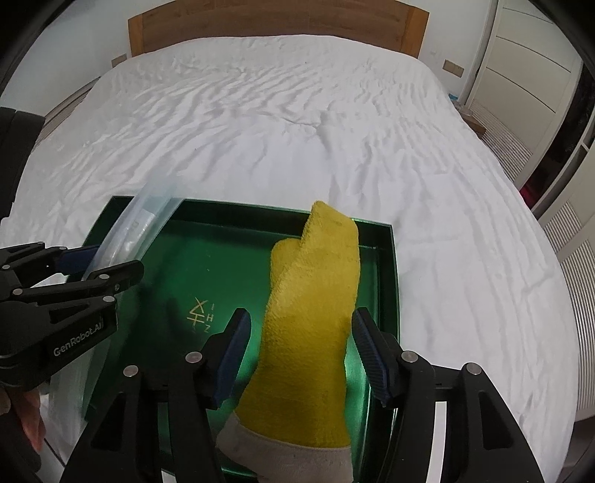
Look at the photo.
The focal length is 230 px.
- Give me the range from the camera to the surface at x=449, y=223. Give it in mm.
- about 172 mm
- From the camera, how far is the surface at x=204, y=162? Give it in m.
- about 0.206 m
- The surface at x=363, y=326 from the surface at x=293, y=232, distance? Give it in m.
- about 0.092 m
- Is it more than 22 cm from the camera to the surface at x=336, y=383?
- no
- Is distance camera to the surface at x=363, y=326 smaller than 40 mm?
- no
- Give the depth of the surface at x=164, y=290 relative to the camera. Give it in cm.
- about 13.9 cm
